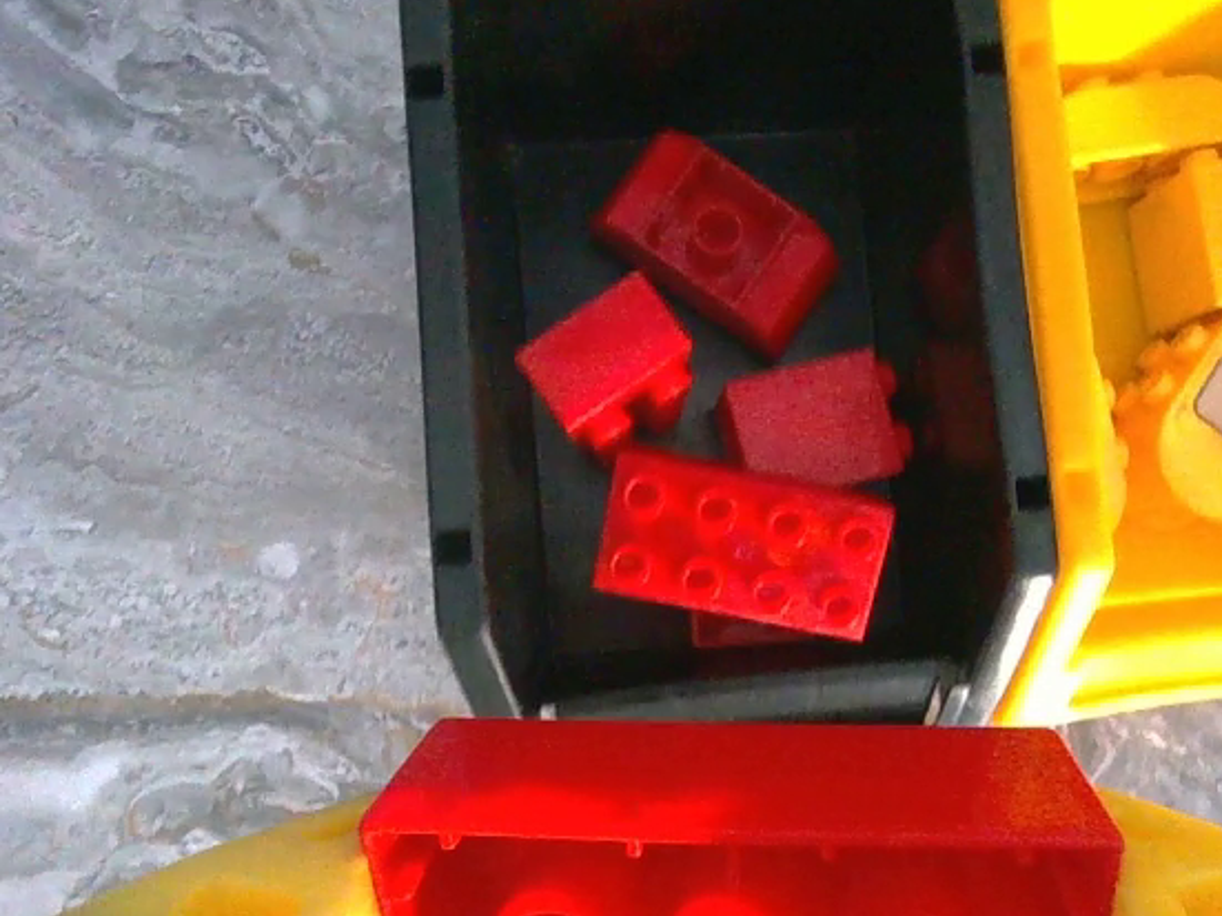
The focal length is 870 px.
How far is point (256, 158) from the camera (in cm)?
23.9
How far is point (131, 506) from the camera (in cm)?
23.2
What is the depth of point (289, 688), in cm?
23.3
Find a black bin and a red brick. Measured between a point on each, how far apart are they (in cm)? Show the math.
Black bin: pixel (444, 429), depth ≈ 16.3 cm
Red brick: pixel (744, 839), depth ≈ 7.2 cm
Difference in the image plane ≈ 6.9 cm
Depth difference = 16.3 - 7.2 = 9.1 cm
Total distance = √(difference in the image plane² + depth difference²) = √(6.9² + 9.1²) = 11.4 cm
